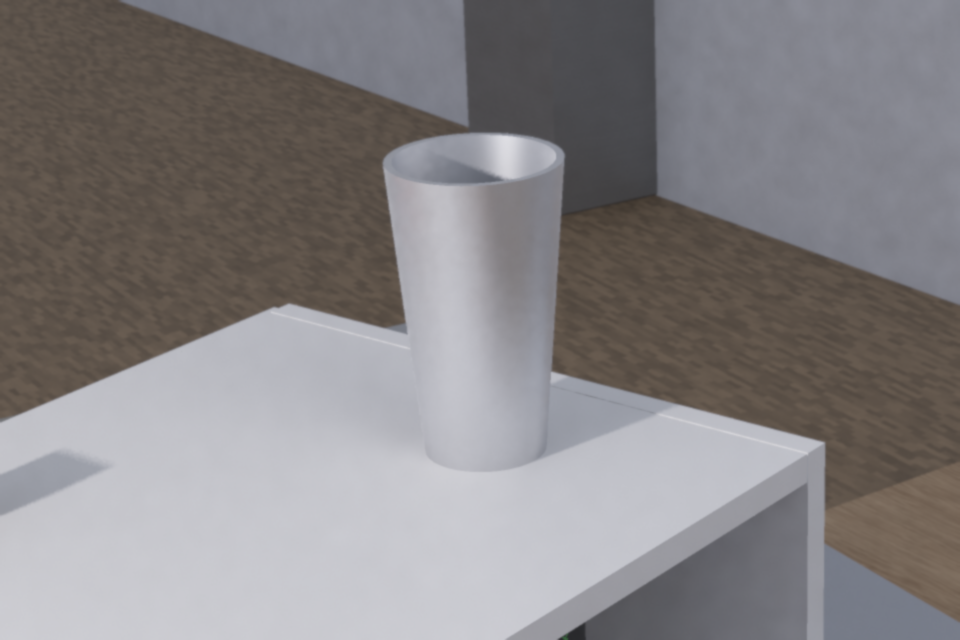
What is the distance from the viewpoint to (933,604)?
1.808m

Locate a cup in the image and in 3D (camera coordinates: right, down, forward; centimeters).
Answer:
[479, 290], at (0.0, -1.1, 92.4)

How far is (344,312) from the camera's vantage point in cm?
374.7

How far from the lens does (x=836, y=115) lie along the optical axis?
379.8cm

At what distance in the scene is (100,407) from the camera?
3.383ft

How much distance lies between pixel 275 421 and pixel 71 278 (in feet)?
9.770

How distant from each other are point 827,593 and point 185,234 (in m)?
2.978

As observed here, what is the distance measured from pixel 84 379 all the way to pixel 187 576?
2.691 m

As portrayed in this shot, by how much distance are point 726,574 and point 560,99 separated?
3.087 m

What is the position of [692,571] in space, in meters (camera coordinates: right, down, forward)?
(0.084, 0.099, 1.014)

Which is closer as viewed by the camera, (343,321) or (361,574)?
(361,574)

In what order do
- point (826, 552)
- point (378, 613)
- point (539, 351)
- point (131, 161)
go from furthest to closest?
1. point (131, 161)
2. point (826, 552)
3. point (539, 351)
4. point (378, 613)

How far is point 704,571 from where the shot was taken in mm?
1010

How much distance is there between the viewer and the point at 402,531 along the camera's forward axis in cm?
91.0

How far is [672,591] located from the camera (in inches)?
40.32

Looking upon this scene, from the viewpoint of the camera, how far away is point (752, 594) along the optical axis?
99.8 cm

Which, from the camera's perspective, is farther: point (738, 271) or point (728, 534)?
point (738, 271)

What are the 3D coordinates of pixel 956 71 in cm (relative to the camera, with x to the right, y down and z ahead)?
(66.2, -34.5, 357.0)
